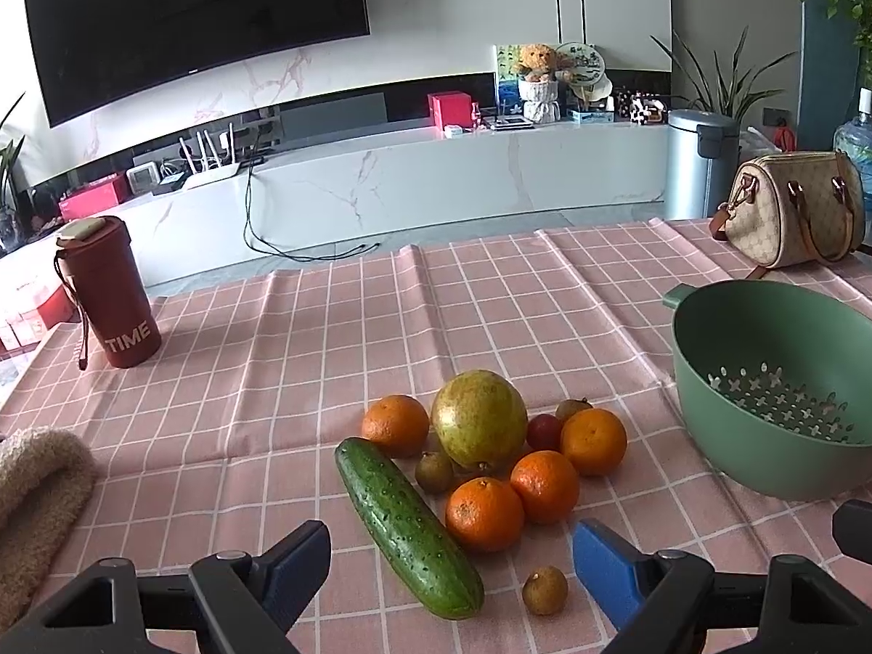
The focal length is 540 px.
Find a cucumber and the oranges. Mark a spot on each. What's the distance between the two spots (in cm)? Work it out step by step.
Cucumber: pixel (408, 530), depth ~ 28.5 cm
Oranges: pixel (485, 514), depth ~ 28.9 cm
Gap across the image ~ 4.2 cm
Depth gap = 28.9 - 28.5 = 0.4 cm
Straight-line distance = sqrt(gap across the image**2 + depth gap**2) = sqrt(4.2**2 + 0.4**2) = 4.2 cm
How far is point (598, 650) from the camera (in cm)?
25.4
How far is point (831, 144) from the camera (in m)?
1.97
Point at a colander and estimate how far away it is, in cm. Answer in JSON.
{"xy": [796, 388], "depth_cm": 38.6}
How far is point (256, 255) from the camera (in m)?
1.71
